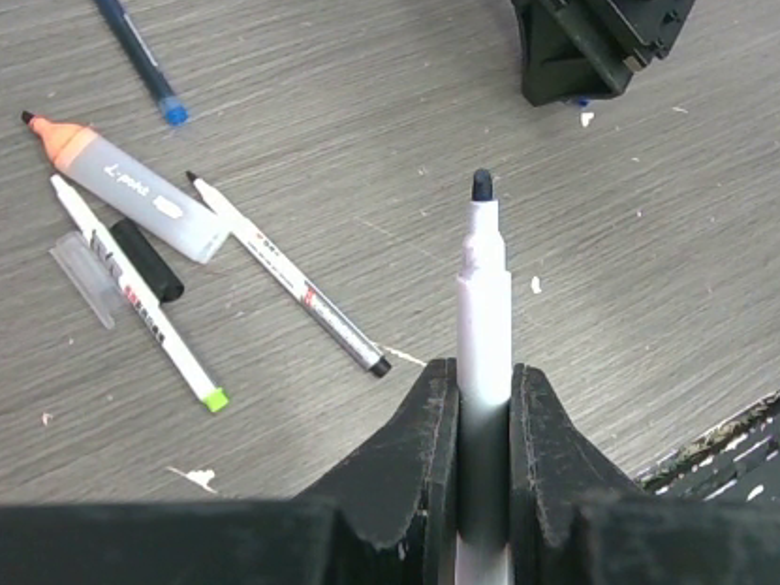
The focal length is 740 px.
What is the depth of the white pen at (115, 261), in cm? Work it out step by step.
Real span ~ 12.9 cm
Edges: (54, 175), (220, 409)
Apparent span = sqrt((220 - 54)**2 + (409 - 175)**2) = 287 px
Depth = focal length * real span / apparent span = 740 * 12.9 / 287 = 33.3 cm
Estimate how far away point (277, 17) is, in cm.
38.1
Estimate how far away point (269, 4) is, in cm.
38.1
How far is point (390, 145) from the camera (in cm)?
38.6
